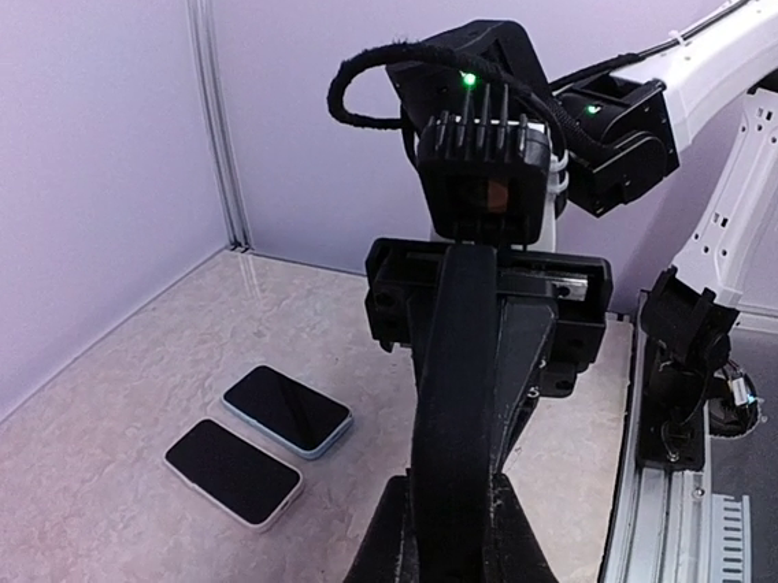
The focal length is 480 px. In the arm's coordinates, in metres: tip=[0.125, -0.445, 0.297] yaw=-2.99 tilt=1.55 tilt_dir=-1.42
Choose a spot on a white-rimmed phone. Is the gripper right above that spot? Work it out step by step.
White-rimmed phone: at (229, 470)
Where the gripper would land: (445, 494)
Gap right in the picture ≈ -0.210 m
Gap up in the picture ≈ 0.207 m
Picture right, in the arm's axes = (cos(yaw), sin(yaw)) = (cos(-2.99), sin(-2.99)) = (-0.989, -0.151)
Picture up, in the arm's axes = (-sin(yaw), cos(yaw)) = (0.151, -0.989)
Move = gap right × picture right + gap up × picture up = -0.210 × (-0.989, -0.151) + 0.207 × (0.151, -0.989) = (0.239, -0.173) m
Goal = tip + move = (0.125, -0.445) + (0.239, -0.173) = (0.364, -0.618) m
Distance to move = √(0.239² + (-0.173)²) = 0.295 m
Lined up (within 0.02 m)? 0.295 ≥ 0.02, so no
